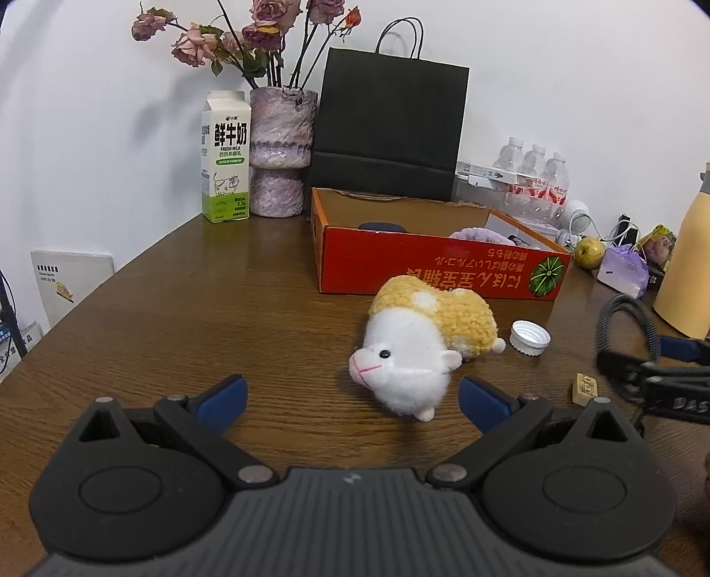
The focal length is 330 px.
### Is the wooden table near (199, 310) in excess of 70 cm from the lens?
No.

### Is the yellow-green fruit near (589, 251) in excess of 90 cm from the lens?
No.

### Is the purple wrapped packet near (621, 270) in excess of 81 cm from the lens?
No.

### Is the red cardboard box near (439, 270) in excess of 26 cm from the lens?
Yes.

### Is the white bottle cap near (529, 337) in excess of 59 cm from the lens?
No.

